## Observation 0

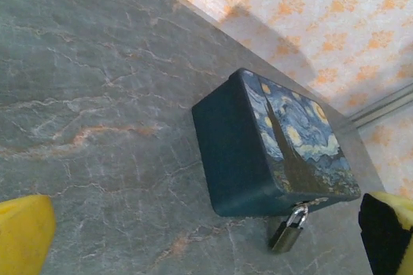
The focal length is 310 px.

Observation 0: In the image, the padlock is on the right.
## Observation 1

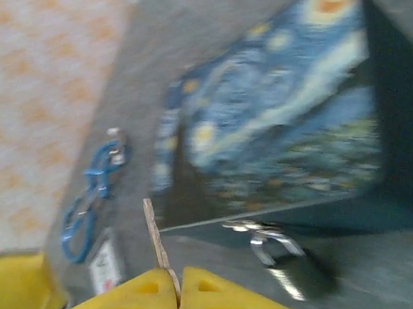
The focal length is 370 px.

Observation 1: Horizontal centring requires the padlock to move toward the left.
